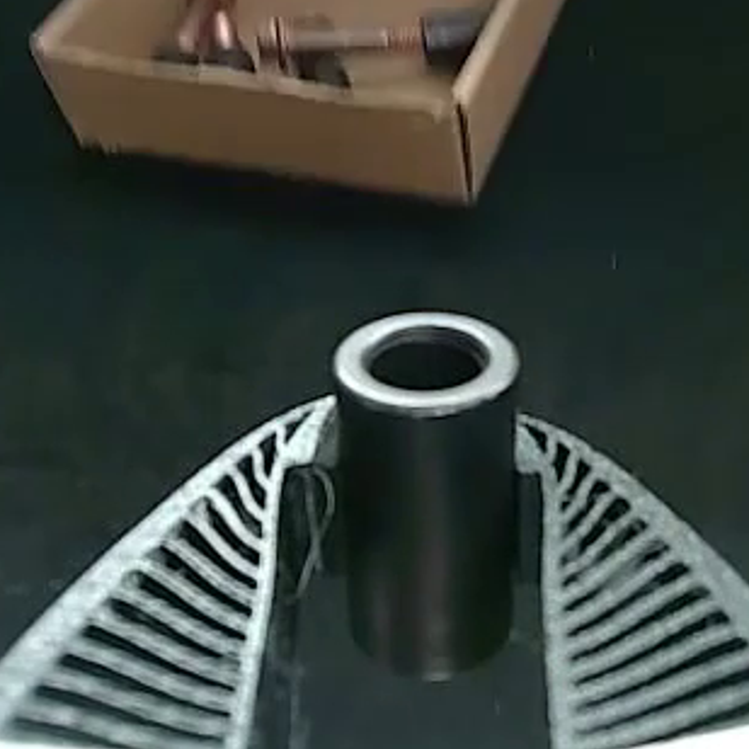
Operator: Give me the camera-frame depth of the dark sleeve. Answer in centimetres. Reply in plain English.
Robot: The dark sleeve sits about 11.4 centimetres away.
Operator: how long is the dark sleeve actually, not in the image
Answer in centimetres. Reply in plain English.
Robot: I'd say 4.2 centimetres.
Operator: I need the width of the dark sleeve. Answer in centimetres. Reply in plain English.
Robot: I'd estimate 2.0 centimetres.
